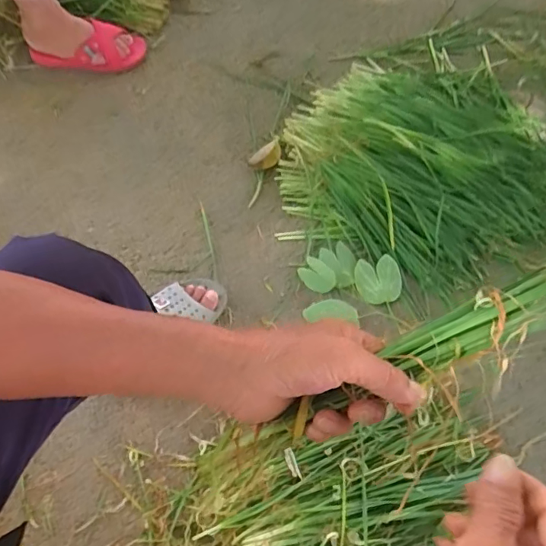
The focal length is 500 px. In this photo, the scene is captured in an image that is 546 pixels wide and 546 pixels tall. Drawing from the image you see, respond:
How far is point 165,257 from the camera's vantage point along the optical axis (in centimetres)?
94.3

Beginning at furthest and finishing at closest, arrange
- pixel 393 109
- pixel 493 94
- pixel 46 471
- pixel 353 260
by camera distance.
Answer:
1. pixel 493 94
2. pixel 393 109
3. pixel 353 260
4. pixel 46 471

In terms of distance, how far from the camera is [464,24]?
1.315m

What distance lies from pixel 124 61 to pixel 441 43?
2.423 feet

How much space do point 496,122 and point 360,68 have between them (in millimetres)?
315

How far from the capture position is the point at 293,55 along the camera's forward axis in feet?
3.950

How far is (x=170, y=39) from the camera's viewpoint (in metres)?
1.184

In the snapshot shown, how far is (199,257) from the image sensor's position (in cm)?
93.8

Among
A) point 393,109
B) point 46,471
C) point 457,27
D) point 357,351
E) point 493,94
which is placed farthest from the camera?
point 457,27

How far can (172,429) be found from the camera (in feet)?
2.596

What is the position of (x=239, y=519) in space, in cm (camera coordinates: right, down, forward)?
(-5.1, 37.1, 71.5)

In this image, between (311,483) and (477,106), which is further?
(477,106)

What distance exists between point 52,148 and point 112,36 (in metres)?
0.290

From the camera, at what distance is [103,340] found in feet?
1.027

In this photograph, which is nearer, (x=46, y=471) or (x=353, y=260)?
(x=46, y=471)

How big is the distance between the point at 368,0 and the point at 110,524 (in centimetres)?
128.8

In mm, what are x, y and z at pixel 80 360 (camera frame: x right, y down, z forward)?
(-124, 56, 312)

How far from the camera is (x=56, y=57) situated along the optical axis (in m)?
1.109

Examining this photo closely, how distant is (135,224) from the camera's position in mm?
965

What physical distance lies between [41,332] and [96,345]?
0.113ft

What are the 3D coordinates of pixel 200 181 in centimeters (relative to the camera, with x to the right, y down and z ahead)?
(-14.5, -17.7, 101.3)

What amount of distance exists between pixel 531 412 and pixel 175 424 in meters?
0.631
